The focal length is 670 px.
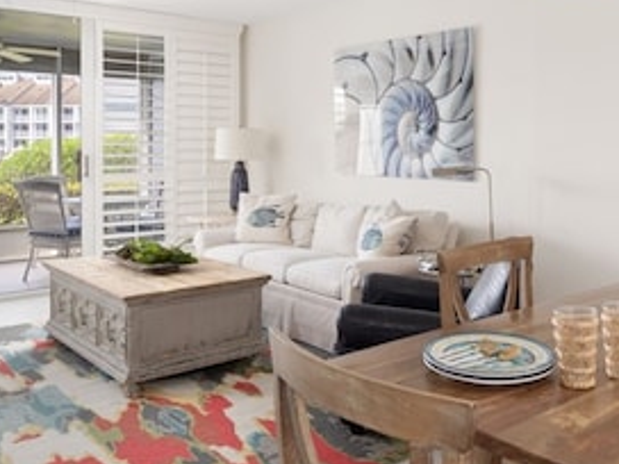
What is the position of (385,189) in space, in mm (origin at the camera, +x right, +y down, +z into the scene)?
(593, -328, 5003)

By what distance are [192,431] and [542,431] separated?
7.14 feet

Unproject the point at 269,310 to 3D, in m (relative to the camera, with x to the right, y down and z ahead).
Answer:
(-0.23, 0.49, 4.37)

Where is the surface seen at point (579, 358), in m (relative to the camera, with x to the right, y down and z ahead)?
(0.52, 0.24, 1.25)

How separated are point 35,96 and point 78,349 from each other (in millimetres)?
4105

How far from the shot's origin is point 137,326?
343 centimetres

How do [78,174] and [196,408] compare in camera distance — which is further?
[78,174]

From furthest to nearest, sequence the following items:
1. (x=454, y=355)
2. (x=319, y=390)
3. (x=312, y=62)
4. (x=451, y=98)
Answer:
(x=312, y=62)
(x=451, y=98)
(x=454, y=355)
(x=319, y=390)

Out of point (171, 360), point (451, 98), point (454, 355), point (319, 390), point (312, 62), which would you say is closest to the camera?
point (319, 390)

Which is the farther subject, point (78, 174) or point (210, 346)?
point (78, 174)

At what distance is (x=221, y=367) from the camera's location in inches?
151

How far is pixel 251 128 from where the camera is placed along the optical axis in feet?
19.9

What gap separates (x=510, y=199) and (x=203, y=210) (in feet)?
10.5

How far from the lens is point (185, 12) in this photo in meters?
5.90

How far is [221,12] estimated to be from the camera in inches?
231

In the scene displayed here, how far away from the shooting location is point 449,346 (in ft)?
4.90

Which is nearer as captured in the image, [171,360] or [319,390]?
[319,390]

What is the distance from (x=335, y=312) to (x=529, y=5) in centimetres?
218

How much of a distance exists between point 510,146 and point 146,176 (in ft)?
11.1

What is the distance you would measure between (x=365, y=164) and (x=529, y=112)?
4.94 feet

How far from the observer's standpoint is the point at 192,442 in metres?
2.92

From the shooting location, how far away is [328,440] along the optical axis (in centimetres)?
289

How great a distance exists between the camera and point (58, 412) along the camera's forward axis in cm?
327
